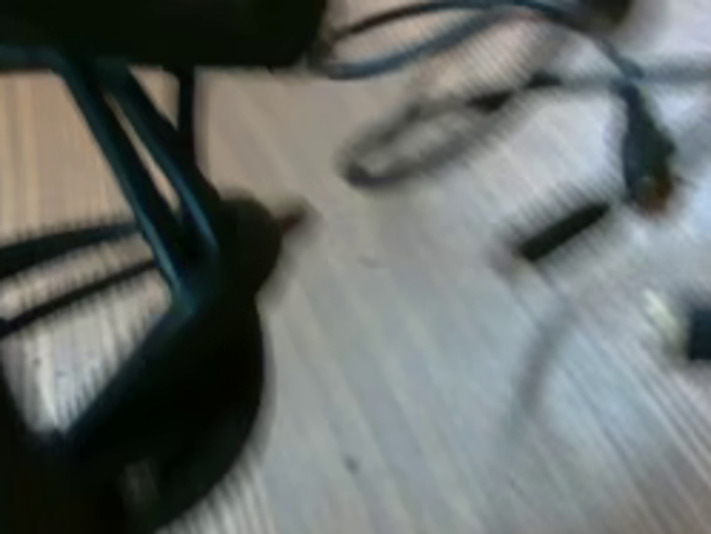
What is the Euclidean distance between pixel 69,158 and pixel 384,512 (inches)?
11.2 inches

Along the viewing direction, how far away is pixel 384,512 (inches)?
12.3 inches

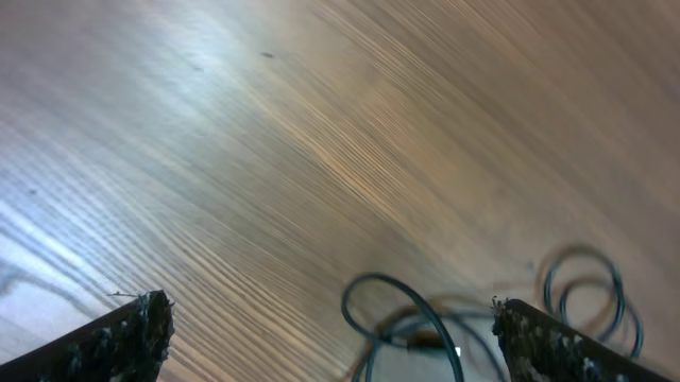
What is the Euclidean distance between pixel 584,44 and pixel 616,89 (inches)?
2.3 inches

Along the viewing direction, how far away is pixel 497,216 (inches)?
13.6 inches

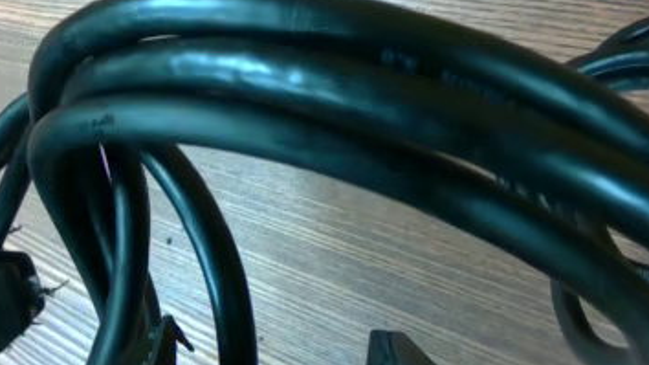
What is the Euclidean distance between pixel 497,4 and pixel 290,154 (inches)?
7.2 inches

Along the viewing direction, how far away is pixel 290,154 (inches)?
2.5 inches

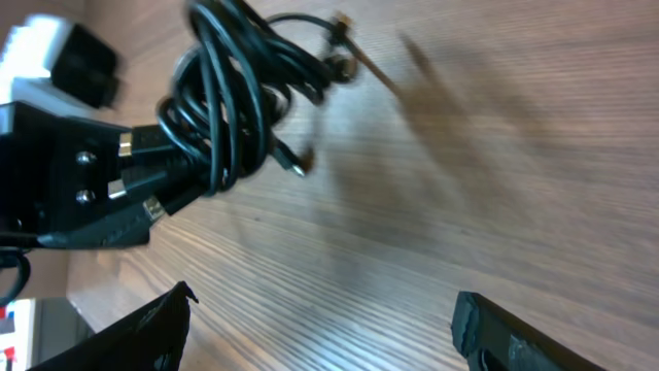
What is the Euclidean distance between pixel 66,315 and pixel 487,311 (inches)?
94.5 inches

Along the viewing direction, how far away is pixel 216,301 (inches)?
15.3 inches

